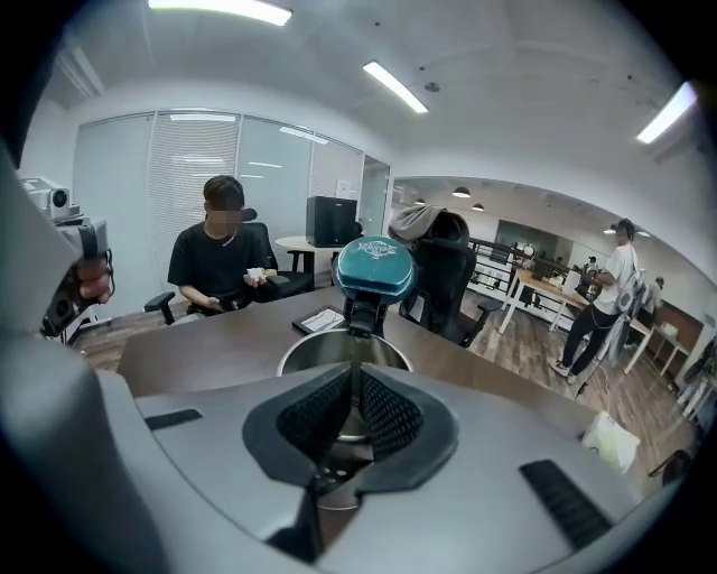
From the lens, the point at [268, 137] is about 1.69 m away.
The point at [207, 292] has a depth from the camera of 0.75 m.
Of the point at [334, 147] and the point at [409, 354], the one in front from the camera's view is the point at [409, 354].
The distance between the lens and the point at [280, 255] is 2.38 m.
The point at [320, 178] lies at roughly 2.46 m from the camera.
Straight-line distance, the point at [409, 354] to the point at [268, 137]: 2.81 m.
